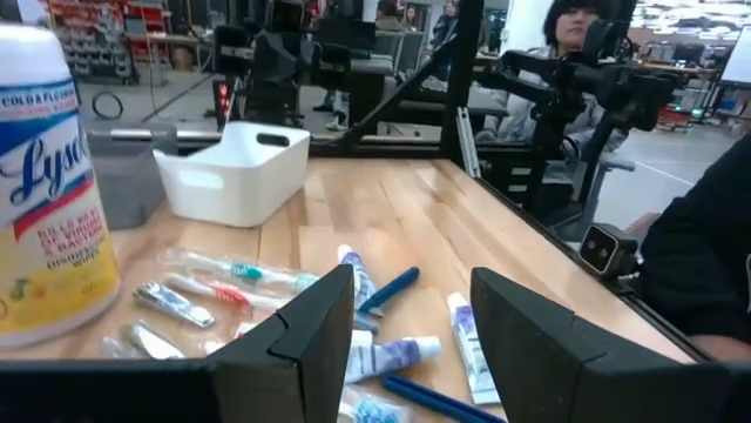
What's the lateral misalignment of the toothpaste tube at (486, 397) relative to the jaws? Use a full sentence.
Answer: The left-right offset of the toothpaste tube at (486, 397) with respect to the end effector is 2.5 in to the right.
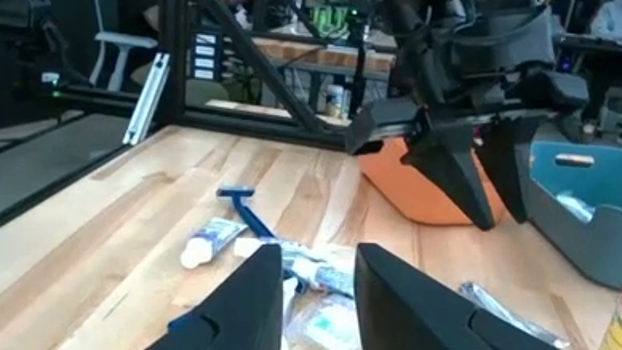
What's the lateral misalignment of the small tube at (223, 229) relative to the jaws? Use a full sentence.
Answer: The left-right offset of the small tube at (223, 229) with respect to the end effector is 2.4 in to the left.
